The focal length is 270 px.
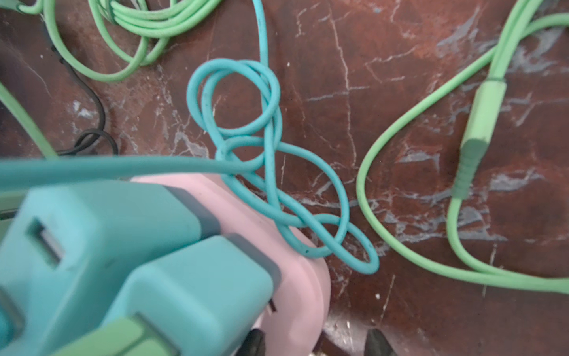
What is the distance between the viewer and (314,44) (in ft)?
0.416

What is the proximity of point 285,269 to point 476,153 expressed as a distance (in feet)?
0.261

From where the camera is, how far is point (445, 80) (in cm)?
10.6

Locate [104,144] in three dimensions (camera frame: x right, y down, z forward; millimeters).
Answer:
(-104, -18, 170)

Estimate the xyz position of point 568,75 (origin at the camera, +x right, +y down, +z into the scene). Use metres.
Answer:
(0.107, -0.036, 0.092)

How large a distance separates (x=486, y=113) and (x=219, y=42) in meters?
0.126

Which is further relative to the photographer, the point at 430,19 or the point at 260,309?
the point at 430,19

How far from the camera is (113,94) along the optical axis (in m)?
0.168

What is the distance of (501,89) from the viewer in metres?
0.086

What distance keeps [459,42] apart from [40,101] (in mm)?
241

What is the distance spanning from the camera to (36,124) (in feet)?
0.623

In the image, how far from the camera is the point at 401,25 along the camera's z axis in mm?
113

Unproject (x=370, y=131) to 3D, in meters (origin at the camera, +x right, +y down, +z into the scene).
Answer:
(0.039, -0.019, 0.117)

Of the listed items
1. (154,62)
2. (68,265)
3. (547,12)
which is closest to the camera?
(68,265)

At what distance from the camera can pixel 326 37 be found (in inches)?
4.91

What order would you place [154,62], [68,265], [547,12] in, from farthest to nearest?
[154,62] → [547,12] → [68,265]

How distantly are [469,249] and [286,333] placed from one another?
0.079m

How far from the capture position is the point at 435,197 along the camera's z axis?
0.349 feet

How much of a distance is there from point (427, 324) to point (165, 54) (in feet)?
0.592

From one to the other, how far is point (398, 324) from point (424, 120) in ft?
0.273

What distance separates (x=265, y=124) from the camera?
111 mm

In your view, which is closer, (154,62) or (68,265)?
(68,265)

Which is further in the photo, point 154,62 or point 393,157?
point 154,62
